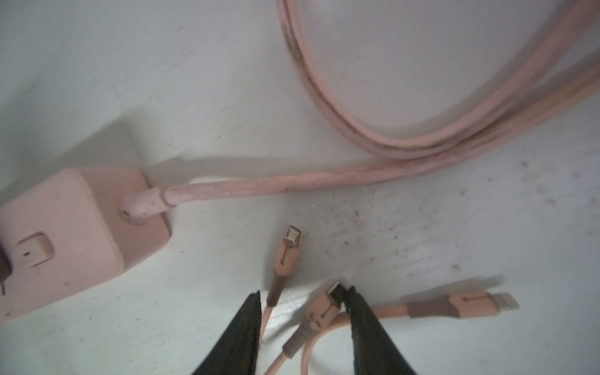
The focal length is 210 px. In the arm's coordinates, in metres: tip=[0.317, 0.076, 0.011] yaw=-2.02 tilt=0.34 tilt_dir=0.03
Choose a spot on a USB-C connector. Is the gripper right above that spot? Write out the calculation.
USB-C connector: at (322, 311)
Spot straight below the gripper: (305, 295)
Offset right in the picture ≈ 0.008 m
Offset up in the picture ≈ -0.004 m
Picture right, in the arm's axes = (cos(yaw), sin(yaw)) = (cos(-2.02), sin(-2.02)) = (-0.434, -0.901)
Picture up, in the arm's axes = (-sin(yaw), cos(yaw)) = (0.901, -0.434)
Move = offset right · picture right + offset up · picture up = 0.008 · (-0.434, -0.901) + (-0.004) · (0.901, -0.434) = (-0.007, -0.005) m
Target = tip + move = (0.317, 0.076) + (-0.007, -0.005) = (0.310, 0.071) m
Length of the move = √((-0.007)² + (-0.005)²) = 0.009 m
Lined up (within 0.02 m)? 0.009 < 0.02, so yes
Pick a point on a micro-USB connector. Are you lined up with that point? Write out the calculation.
Micro-USB connector: at (287, 253)
Spot straight below the gripper: (305, 295)
Offset right in the picture ≈ -0.008 m
Offset up in the picture ≈ 0.021 m
Picture right, in the arm's axes = (cos(yaw), sin(yaw)) = (cos(-2.02), sin(-2.02)) = (-0.434, -0.901)
Picture up, in the arm's axes = (-sin(yaw), cos(yaw)) = (0.901, -0.434)
Move = offset right · picture right + offset up · picture up = -0.008 · (-0.434, -0.901) + 0.021 · (0.901, -0.434) = (0.022, -0.002) m
Target = tip + move = (0.317, 0.076) + (0.022, -0.002) = (0.339, 0.074) m
Length of the move = √(0.022² + (-0.002)²) = 0.022 m
Lined up (within 0.02 m)? 0.022 ≥ 0.02, so no
